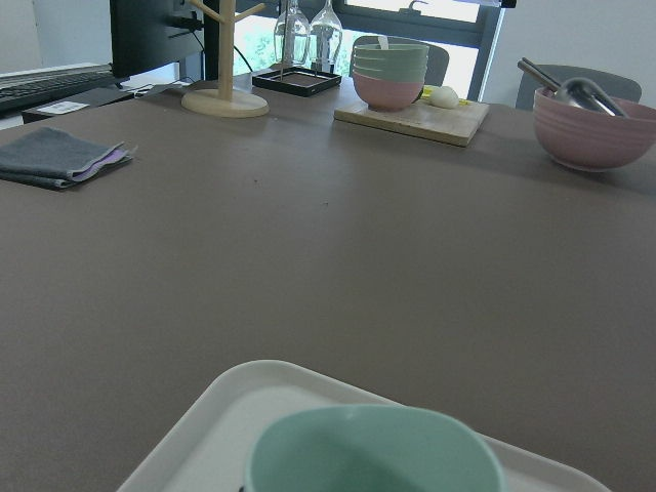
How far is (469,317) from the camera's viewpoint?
0.36 metres

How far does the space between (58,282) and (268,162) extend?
31.7cm

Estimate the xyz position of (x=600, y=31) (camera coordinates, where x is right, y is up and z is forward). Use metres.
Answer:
(1.029, 0.825, 1.797)

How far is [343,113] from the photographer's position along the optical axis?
823 millimetres

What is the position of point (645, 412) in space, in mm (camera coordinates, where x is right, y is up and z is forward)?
(194, -100, 290)

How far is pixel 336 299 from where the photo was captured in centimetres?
35.9

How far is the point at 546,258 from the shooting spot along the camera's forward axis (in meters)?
0.46

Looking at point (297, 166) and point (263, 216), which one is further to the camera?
point (297, 166)

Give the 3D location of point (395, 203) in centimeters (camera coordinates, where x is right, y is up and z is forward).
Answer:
(7.5, 5.1, 53.3)

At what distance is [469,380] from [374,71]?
64.1 cm

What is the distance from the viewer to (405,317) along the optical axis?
0.35 m

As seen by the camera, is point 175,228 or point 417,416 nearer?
point 417,416

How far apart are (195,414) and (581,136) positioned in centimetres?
64.5

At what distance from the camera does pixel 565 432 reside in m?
0.27

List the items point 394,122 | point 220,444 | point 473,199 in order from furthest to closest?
point 394,122, point 473,199, point 220,444

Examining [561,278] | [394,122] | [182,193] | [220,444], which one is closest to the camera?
[220,444]

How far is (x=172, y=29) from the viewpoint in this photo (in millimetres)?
917

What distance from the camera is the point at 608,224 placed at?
550mm

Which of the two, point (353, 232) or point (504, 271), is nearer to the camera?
point (504, 271)

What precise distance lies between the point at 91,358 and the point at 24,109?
3.008 ft

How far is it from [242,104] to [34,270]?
524mm

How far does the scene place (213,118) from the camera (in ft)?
2.45

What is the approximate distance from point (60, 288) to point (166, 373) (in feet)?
0.39
